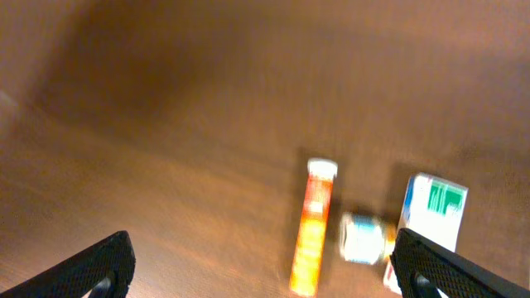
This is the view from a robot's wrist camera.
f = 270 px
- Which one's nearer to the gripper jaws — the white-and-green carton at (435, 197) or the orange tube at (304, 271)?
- The orange tube
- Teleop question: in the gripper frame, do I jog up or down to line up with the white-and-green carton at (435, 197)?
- Down
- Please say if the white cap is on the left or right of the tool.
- Right
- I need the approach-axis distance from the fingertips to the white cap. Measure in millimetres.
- 189 millimeters
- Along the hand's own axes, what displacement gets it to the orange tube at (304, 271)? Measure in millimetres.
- Right 39 millimeters, down 160 millimeters and forward 120 millimeters
